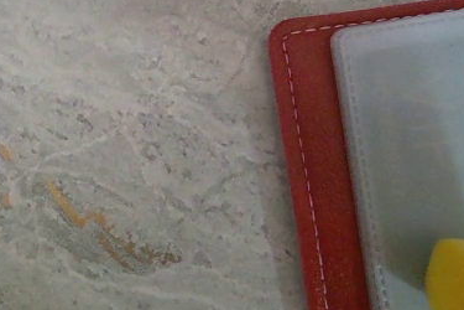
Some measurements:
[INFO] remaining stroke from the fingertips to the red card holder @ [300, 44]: 3 centimeters.
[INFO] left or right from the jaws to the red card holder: Right.
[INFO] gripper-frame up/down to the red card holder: 3 centimeters up.
